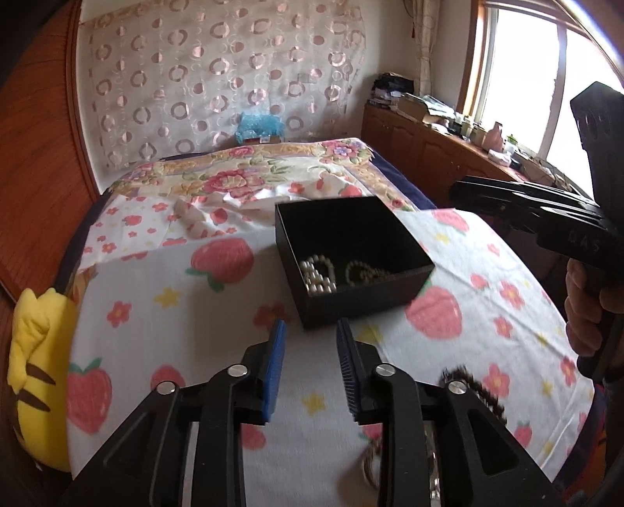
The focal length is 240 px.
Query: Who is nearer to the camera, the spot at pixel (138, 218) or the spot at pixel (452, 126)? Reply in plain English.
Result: the spot at pixel (138, 218)
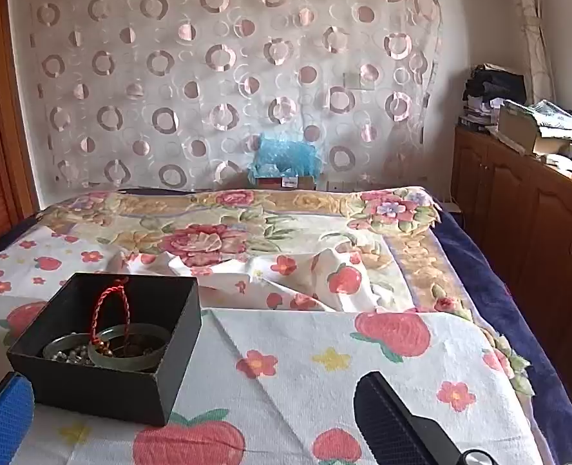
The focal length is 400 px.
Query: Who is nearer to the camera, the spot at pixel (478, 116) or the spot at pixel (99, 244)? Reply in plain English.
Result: the spot at pixel (99, 244)
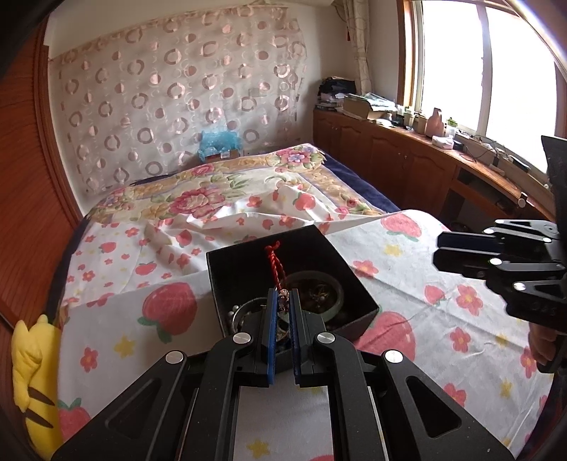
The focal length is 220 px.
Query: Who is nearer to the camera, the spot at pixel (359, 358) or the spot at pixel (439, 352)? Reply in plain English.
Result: the spot at pixel (359, 358)
